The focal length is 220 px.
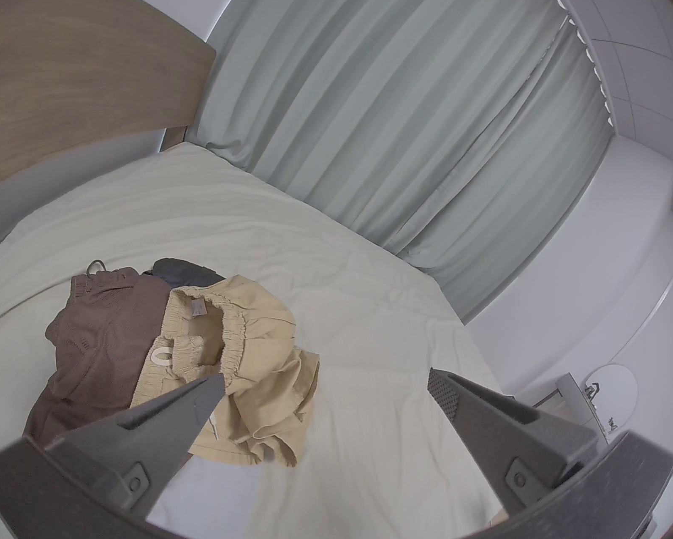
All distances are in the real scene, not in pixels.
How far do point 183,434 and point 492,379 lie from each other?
4.649ft

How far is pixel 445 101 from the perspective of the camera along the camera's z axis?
944 millimetres

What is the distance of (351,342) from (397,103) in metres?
1.151

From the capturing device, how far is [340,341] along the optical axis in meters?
0.546

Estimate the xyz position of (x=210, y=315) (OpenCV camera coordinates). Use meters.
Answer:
(-0.203, 0.075, 0.317)

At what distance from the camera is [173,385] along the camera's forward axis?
20.6 centimetres

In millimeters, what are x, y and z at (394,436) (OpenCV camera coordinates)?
(133, 370, 412)

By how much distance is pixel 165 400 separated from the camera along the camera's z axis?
0.055m

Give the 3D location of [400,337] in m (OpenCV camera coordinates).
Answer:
(0.222, 0.236, 0.729)

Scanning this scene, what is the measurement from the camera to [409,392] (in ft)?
1.787

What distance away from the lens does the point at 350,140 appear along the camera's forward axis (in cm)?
107.2

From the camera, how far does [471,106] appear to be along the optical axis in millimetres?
969

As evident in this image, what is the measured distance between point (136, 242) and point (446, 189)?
149.2 centimetres

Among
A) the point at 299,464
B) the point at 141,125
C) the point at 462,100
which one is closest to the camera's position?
the point at 299,464

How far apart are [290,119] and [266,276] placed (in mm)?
858

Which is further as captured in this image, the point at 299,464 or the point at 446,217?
the point at 446,217

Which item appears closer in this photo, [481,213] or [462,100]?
[462,100]

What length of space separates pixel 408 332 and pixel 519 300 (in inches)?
66.27

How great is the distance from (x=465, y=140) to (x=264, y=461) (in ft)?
5.347

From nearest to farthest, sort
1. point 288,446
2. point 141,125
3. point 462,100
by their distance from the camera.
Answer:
point 288,446, point 141,125, point 462,100

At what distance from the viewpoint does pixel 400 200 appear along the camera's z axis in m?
1.319

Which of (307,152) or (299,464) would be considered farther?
(307,152)

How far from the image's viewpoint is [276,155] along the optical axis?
105.5 centimetres
